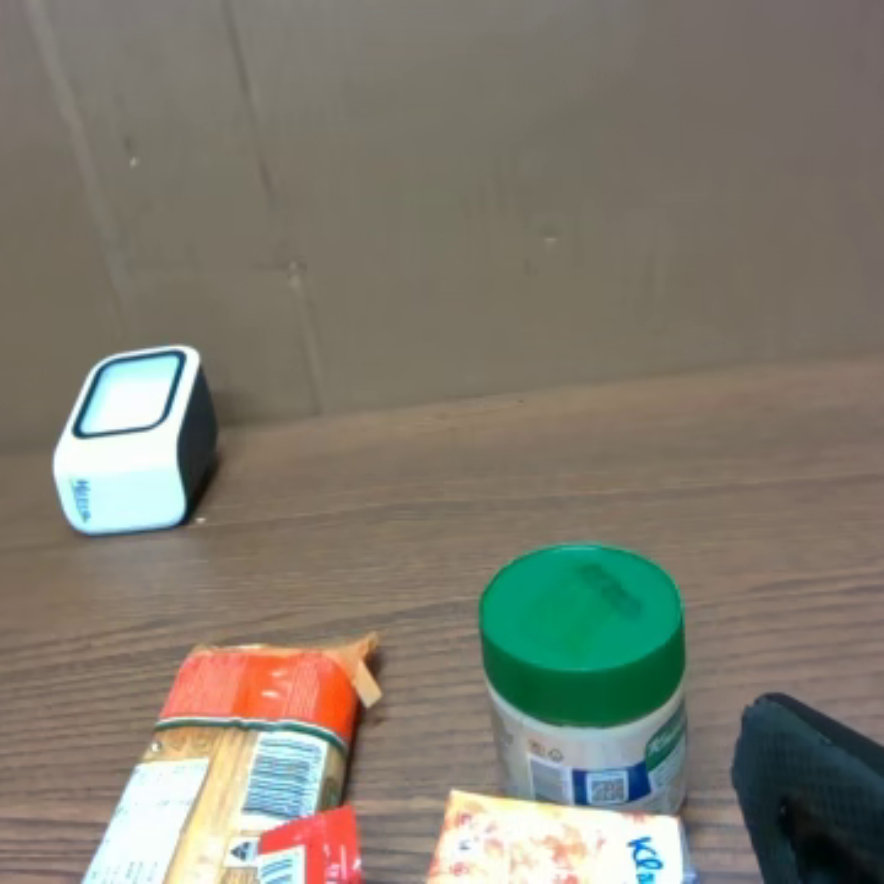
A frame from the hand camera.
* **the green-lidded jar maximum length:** 8.5 cm
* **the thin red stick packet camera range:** 25.4 cm
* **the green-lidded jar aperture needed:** 6.0 cm
